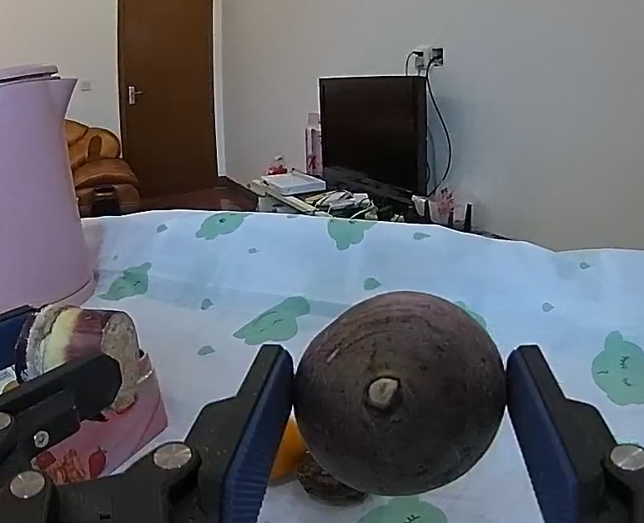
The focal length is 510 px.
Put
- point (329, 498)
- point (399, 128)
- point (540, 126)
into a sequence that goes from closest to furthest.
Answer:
point (329, 498) < point (540, 126) < point (399, 128)

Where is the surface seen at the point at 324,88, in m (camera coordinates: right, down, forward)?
(0.001, -0.800, 2.296)

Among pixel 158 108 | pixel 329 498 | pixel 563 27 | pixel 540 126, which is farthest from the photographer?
pixel 158 108

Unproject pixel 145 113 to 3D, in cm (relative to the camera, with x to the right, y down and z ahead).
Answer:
(-156.1, -123.8, 413.8)

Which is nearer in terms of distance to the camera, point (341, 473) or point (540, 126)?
point (341, 473)

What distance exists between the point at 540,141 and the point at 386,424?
1543 millimetres

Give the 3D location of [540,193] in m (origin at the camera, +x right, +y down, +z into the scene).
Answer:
(0.677, -0.207, 1.485)

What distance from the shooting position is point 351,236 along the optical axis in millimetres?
444

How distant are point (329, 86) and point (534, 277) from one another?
2.064 metres

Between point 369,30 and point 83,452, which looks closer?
point 83,452

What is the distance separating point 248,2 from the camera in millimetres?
3462

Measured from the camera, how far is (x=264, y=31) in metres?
3.269

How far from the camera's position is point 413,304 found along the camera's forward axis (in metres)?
0.116

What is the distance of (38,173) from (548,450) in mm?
460

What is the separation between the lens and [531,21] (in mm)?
1360

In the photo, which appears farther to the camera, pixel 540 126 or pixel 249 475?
pixel 540 126

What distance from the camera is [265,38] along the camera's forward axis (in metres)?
3.261

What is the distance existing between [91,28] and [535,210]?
3902mm

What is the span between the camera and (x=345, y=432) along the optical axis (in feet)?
0.347

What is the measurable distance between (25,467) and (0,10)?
466.2 cm

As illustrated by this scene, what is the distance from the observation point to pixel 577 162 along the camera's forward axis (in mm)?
1330

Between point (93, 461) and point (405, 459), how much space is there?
0.673 feet

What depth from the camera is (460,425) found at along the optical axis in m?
0.102
